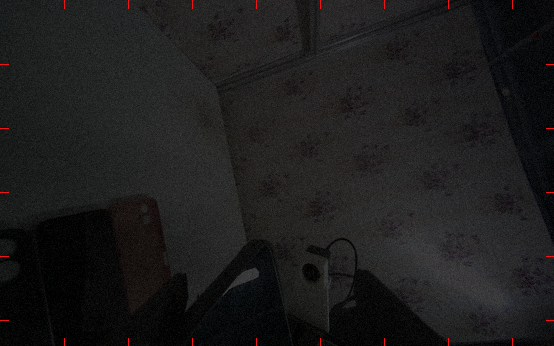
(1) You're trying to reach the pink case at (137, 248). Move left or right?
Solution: left
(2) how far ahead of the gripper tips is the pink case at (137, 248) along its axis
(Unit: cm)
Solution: 14.0
